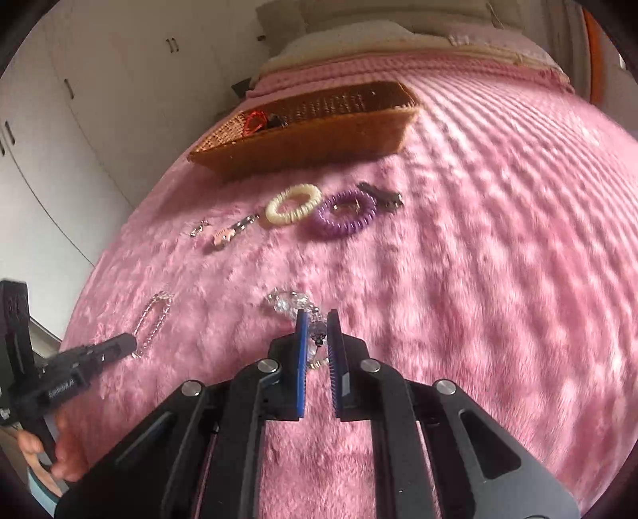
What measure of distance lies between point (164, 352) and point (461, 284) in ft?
0.738

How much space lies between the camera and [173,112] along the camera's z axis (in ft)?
3.682

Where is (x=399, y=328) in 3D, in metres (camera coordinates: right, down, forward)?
(0.047, 0.040, 0.134)

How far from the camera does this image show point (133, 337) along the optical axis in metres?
0.170

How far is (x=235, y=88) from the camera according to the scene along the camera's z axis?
159.1 cm

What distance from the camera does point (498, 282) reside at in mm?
129

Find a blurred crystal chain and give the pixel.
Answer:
(289,304)

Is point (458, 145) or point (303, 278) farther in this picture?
point (458, 145)

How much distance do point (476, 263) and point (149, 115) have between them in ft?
5.086

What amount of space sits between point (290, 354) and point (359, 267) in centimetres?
9.6

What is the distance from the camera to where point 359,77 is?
64.8 centimetres

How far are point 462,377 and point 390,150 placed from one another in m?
0.232

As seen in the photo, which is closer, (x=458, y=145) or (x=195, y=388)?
(x=195, y=388)

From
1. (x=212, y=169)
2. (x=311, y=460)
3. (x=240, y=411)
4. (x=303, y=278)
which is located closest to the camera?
(x=240, y=411)

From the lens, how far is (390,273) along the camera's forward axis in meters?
0.160

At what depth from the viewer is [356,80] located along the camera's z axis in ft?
2.021

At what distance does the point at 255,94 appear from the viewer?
813mm

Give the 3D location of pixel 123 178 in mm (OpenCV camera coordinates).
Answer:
(-947, -394, 866)
